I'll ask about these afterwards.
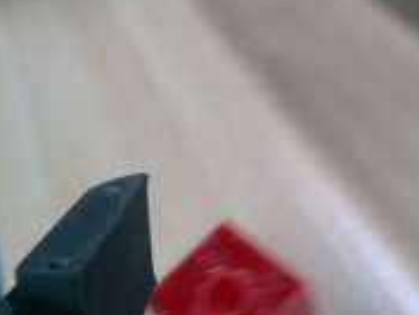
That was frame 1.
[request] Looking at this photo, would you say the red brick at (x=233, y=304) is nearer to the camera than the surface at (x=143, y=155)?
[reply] yes
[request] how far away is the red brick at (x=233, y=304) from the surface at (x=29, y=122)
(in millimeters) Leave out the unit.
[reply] 139
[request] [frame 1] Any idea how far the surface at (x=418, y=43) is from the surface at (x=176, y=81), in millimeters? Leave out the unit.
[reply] 98
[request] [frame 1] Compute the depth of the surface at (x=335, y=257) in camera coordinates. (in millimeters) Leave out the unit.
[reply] 148
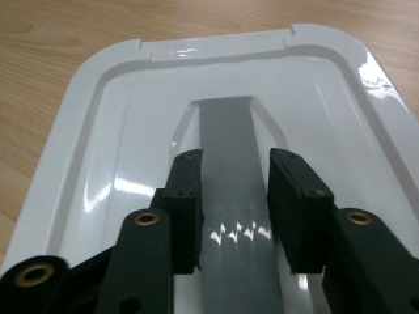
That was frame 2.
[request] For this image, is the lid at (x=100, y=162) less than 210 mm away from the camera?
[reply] yes
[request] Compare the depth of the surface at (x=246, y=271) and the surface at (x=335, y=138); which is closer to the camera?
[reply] surface at (x=246, y=271)
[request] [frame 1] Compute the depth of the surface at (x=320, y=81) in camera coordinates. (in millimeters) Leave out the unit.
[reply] 195
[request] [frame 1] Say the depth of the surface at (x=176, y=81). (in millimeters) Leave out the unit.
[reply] 220
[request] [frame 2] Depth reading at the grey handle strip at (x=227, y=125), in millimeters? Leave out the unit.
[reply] 115
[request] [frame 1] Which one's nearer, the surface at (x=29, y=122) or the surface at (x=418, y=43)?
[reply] surface at (x=418, y=43)
